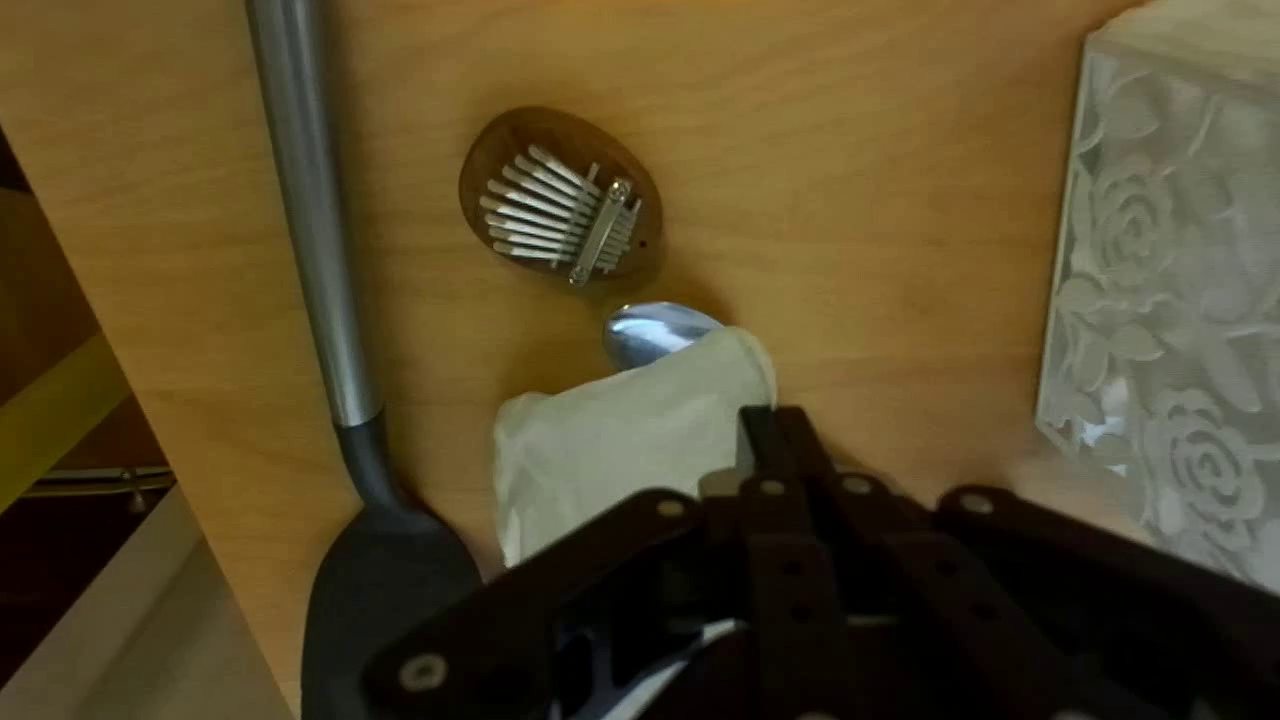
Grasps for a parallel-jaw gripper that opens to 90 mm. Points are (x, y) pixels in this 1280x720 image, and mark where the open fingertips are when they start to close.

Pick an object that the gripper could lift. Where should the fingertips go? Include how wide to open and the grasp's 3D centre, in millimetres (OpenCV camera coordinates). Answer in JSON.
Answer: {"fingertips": [[466, 241], [656, 134]], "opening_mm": 78, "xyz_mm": [-30, -61, 255]}

